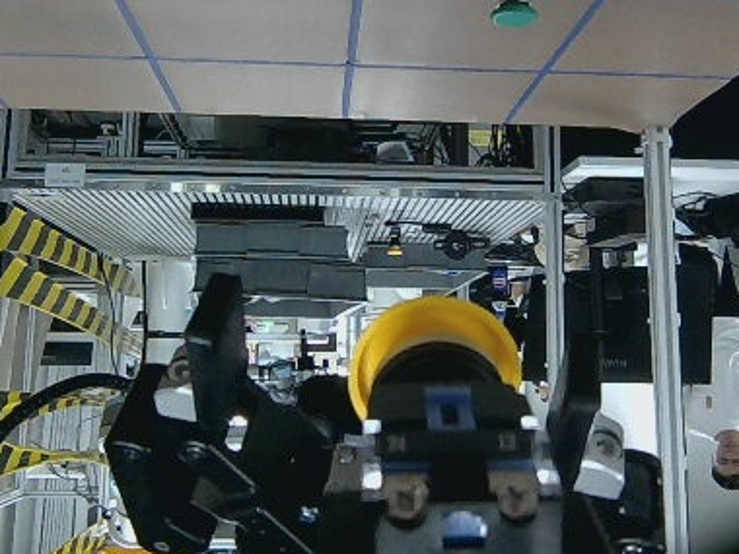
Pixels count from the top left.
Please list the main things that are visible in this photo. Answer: The photo shows a black gripper, a round yellow object, a tan surface with blue lines, a green round object, metal framing, and yellow-and-black striped tape.
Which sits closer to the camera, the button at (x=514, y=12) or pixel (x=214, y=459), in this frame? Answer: Pixel (x=214, y=459)
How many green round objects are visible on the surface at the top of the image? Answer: There is one green round object on that surface.
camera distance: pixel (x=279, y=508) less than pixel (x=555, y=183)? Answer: Yes
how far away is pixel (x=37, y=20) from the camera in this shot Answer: Approx. 0.96 m
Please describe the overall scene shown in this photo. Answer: The photo shows an indoor workspace that appears upside down, with a tan surface marked by blue lines along the top. Black gripper parts occupy the lower portion of the view, near a round yellow object. Metal framing, striped tape, and assorted equipment can be seen in the background.
